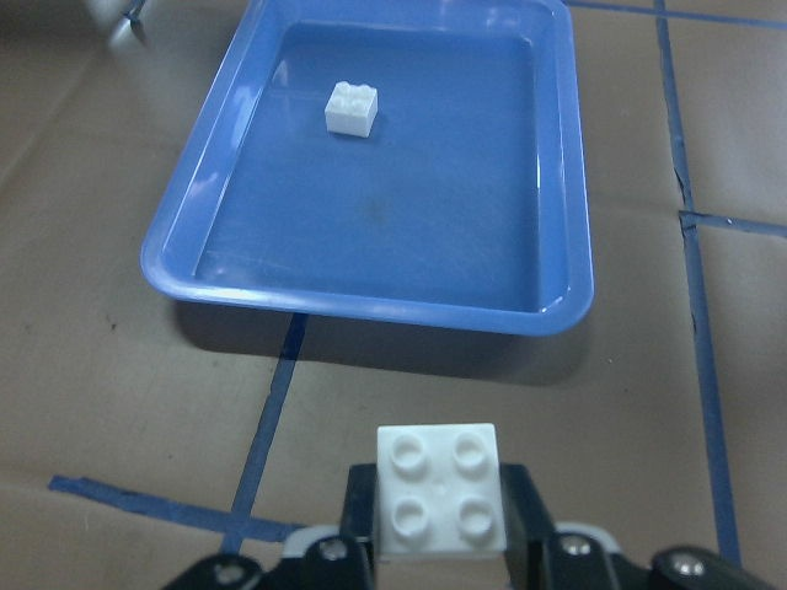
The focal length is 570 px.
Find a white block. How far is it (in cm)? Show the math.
Position in the image: (438, 472)
Edge pixels: (439, 426), (442, 556)
Size in the image = sqrt((442 - 439)^2 + (556 - 426)^2) = 130 px
True size ≈ 3.2 cm
Depth = focal length * true size / size in the image = 570 * 3.2 / 130 = 14.0 cm
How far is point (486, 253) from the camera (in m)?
0.373
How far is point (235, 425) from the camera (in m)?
0.310
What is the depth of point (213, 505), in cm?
28.7
